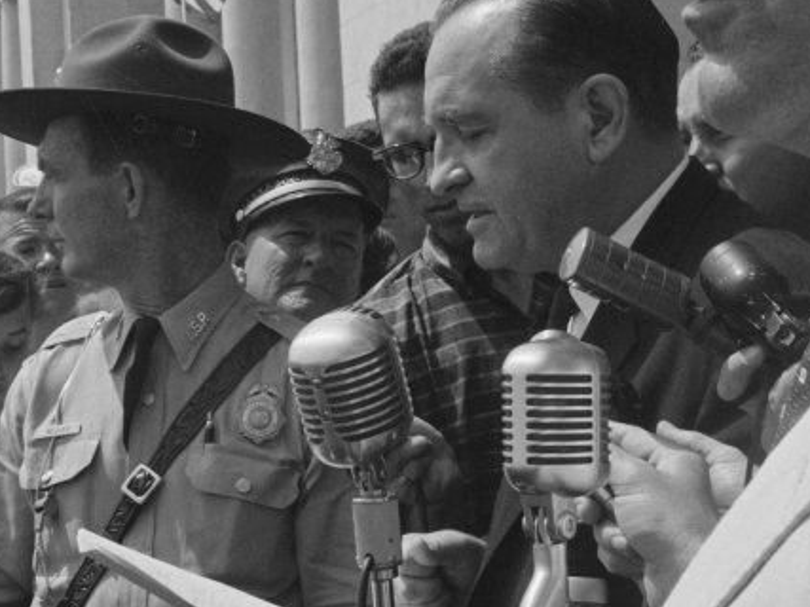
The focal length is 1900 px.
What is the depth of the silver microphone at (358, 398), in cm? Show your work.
Edges: (331, 311), (371, 480)
Physical size across the line of sight ≈ 17.5 cm
Size in pixels = √((371 − 331)² + (480 − 311)²) = 174 px
Distance = focal length × physical size ÷ size in pixels = 1900 × 17.5 ÷ 174 = 191.1 cm
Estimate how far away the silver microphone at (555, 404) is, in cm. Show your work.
Edges: (555, 331), (555, 497)
Physical size across the line of sight ≈ 13.8 cm
Size in pixels = 497 − 331 = 166 px
Distance = focal length × physical size ÷ size in pixels = 1900 × 13.8 ÷ 166 = 158.0 cm
